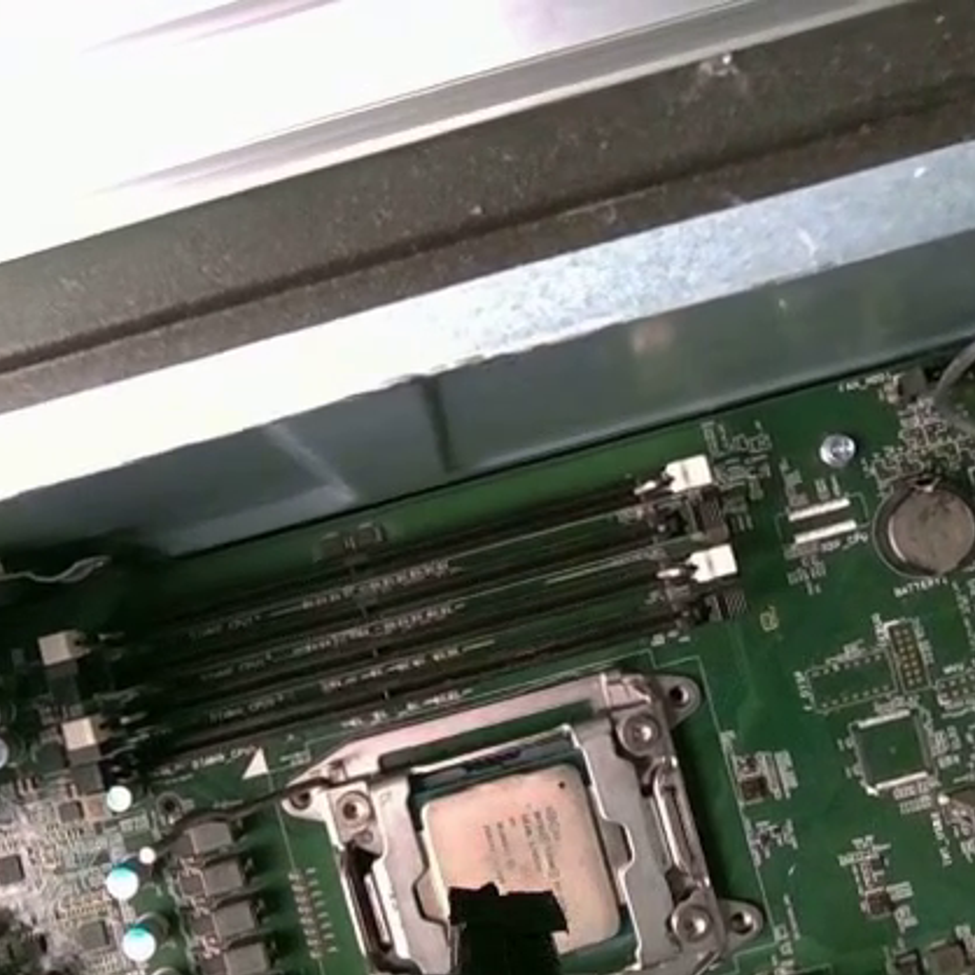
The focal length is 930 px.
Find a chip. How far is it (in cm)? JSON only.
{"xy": [518, 833], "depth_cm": 21.3}
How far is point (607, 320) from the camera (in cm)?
7.5
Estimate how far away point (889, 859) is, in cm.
21.8
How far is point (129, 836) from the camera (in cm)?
22.4
